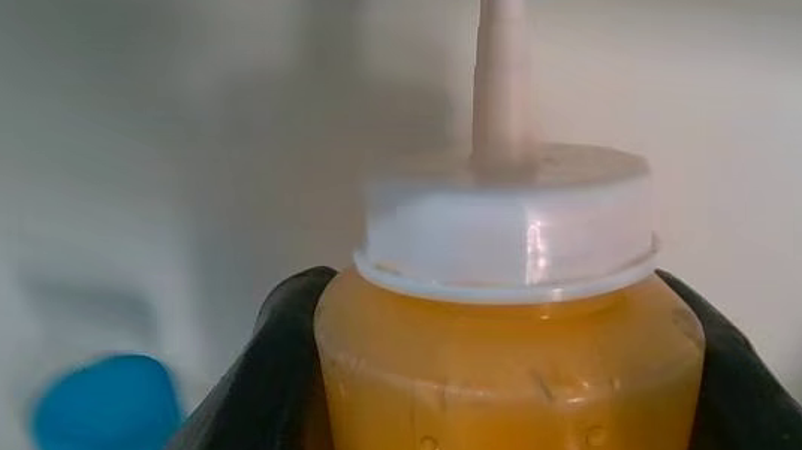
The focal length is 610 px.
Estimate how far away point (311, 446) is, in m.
0.06
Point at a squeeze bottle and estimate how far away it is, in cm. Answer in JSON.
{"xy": [512, 361], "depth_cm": 5.9}
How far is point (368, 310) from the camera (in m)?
0.07
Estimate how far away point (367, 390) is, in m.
0.06
